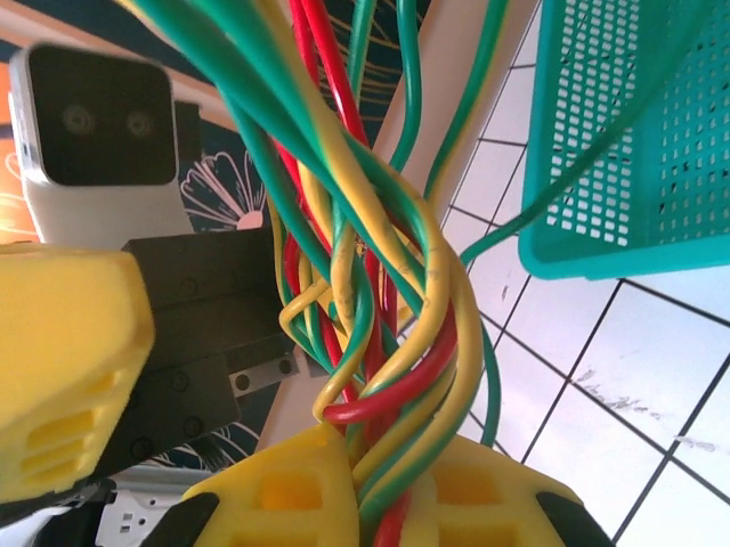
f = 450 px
the spot at (723, 290) distance from viewpoint - 312 millimetres.
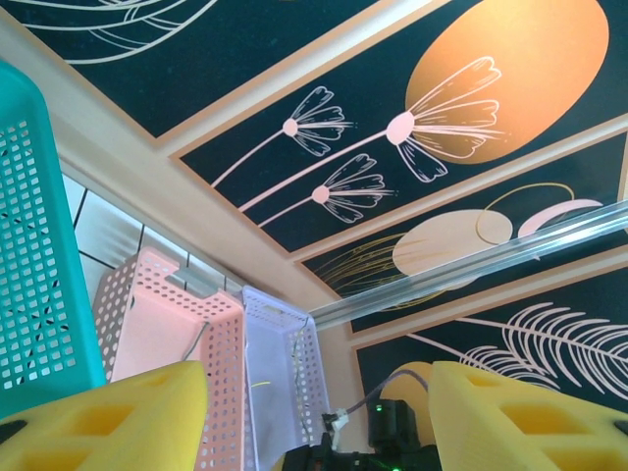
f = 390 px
the spot at (178, 179) distance from viewpoint - 596 millimetres.
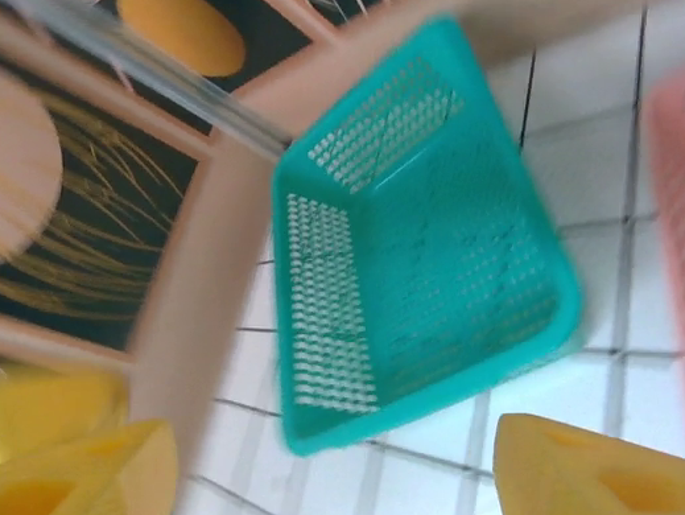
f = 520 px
the spot at (292, 412) distance from viewpoint - 428 millimetres.
